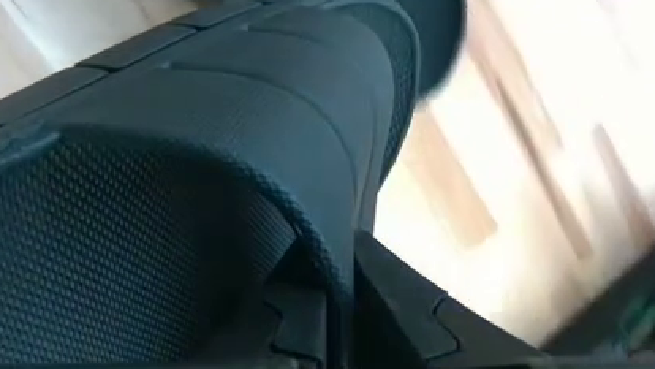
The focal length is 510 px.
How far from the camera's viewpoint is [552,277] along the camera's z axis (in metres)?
0.32

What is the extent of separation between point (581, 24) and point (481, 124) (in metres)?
0.08

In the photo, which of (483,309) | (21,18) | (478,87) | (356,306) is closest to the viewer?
(356,306)

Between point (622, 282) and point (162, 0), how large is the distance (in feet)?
1.04

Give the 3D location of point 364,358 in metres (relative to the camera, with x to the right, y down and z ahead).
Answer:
(0.006, 0.028, 0.085)

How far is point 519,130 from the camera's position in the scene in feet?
0.96

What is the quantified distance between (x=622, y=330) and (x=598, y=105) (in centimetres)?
13.5

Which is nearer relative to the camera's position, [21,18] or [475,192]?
[21,18]

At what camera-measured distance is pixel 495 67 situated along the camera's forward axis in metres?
0.28

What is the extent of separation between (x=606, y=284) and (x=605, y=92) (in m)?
0.12

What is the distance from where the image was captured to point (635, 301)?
12.77 inches

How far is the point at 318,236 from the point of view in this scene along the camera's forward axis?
0.262 ft

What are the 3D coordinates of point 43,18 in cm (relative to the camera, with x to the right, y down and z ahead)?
(-11.9, -6.9, 20.5)

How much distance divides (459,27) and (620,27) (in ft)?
0.38

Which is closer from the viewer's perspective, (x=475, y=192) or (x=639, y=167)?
(x=475, y=192)

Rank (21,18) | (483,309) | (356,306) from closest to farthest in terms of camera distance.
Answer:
(356,306) → (21,18) → (483,309)

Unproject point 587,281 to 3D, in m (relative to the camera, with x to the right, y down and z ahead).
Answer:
(0.161, 0.060, 0.332)

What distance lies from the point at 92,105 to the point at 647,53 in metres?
0.32

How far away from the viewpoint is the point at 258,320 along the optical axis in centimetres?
6.9

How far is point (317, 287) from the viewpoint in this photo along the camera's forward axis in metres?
0.08

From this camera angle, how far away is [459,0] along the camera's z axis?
0.810 ft

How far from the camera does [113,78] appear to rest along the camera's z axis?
0.337 ft
